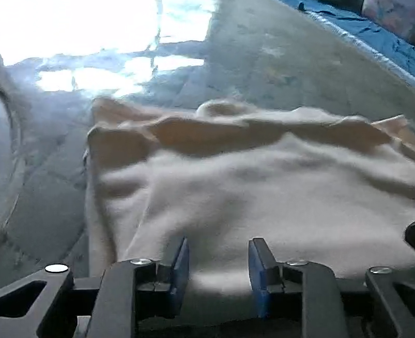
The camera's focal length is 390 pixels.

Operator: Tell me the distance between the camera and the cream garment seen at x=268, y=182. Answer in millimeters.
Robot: The cream garment seen at x=268, y=182 sits about 218 mm away.
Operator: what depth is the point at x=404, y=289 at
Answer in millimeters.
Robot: Somewhere near 87 mm.
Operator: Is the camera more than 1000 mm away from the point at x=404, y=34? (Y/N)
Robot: Y
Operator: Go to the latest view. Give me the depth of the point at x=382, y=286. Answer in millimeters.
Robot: 87 mm, roughly.
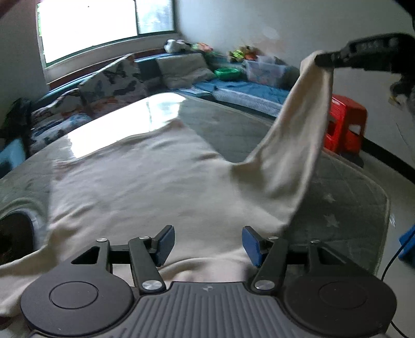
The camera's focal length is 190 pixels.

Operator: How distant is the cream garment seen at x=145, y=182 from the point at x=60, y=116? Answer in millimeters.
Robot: The distance is about 1587 mm.
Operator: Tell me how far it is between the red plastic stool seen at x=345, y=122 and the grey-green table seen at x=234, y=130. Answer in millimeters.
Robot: Around 1137 mm, point to point.
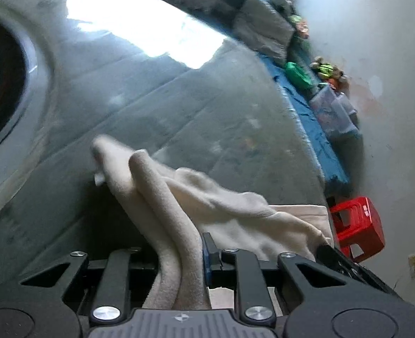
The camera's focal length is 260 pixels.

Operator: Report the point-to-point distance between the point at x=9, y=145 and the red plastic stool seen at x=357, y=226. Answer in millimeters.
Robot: It's about 1527 mm.
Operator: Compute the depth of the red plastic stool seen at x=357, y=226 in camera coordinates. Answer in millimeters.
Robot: 1261 mm or so.
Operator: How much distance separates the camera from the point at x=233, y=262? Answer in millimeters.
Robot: Maybe 103 mm.
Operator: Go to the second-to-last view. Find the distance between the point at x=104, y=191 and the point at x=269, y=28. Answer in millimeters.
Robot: Around 2205 mm.
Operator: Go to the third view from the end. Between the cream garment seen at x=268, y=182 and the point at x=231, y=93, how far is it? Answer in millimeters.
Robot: roughly 142 mm
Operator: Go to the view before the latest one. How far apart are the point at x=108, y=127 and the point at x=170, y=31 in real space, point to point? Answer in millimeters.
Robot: Looks like 2910 mm.
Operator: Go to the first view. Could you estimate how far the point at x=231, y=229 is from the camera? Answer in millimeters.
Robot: Roughly 177 mm.
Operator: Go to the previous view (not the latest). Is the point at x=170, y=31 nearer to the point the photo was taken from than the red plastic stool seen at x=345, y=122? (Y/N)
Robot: N
